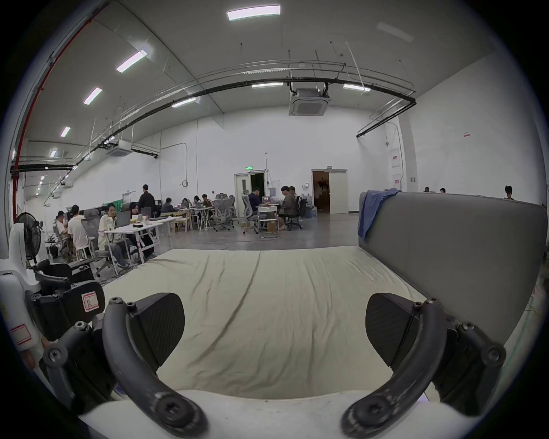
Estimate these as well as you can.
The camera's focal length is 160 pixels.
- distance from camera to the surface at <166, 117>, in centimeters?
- Roughly 575.1 centimeters from the viewpoint.
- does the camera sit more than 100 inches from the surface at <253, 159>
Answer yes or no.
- Yes.
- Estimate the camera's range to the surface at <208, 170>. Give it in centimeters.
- Roughly 727.6 centimeters.
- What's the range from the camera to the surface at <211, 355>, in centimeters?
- The depth is 40.1 centimeters.
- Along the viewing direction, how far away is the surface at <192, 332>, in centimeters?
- 50.0 centimeters from the camera.
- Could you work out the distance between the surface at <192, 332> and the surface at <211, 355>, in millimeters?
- Around 152 millimeters, point to point.
